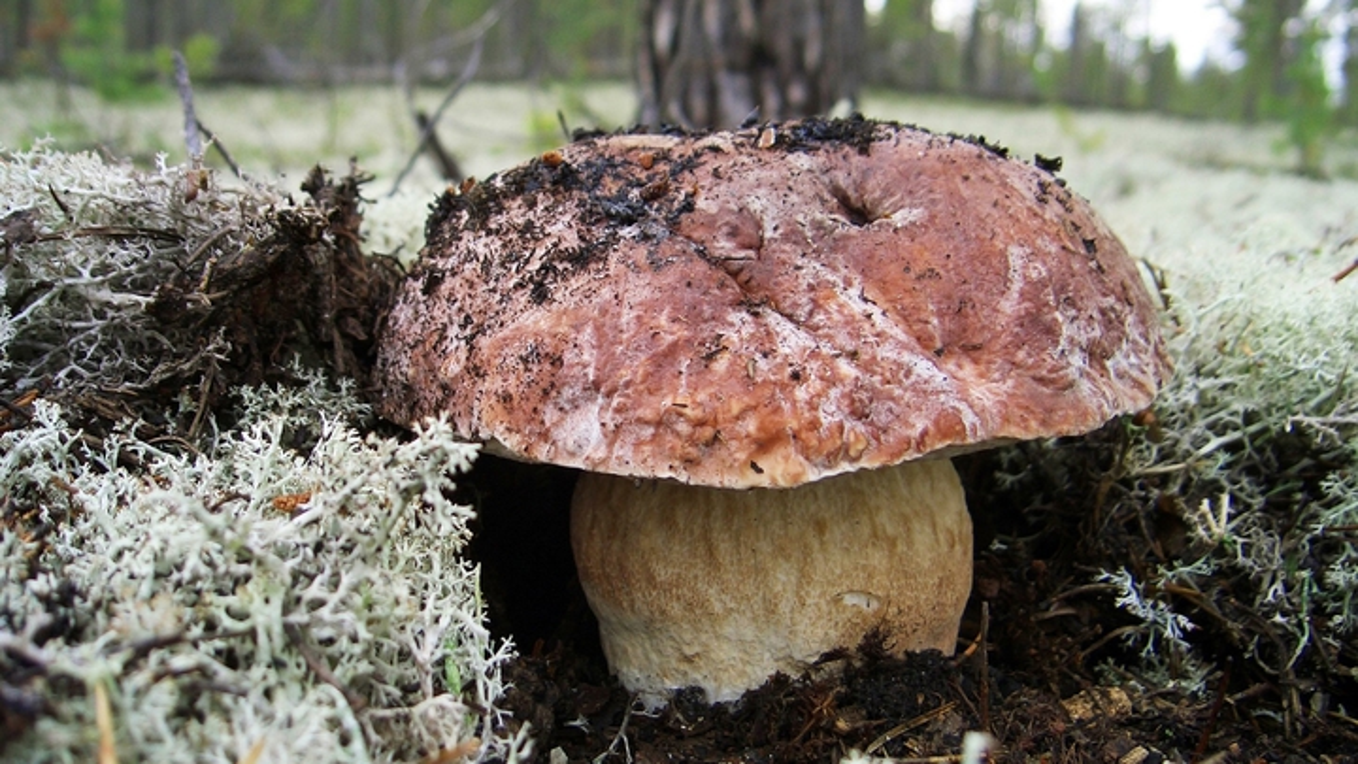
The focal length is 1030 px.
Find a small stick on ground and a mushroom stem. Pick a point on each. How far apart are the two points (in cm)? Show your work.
Small stick on ground: pixel (187, 108), depth ≈ 25.8 cm
Mushroom stem: pixel (768, 572), depth ≈ 19.2 cm
Offset in the image plane ≈ 17.4 cm
Depth offset = 25.8 − 19.2 = 6.6 cm
Straight-line distance = √(offset in the image plane² + depth offset²) = √(17.4² + 6.6²) = 18.6 cm
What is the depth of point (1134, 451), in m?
0.233
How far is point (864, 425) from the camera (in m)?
0.156
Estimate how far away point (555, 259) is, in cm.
17.7
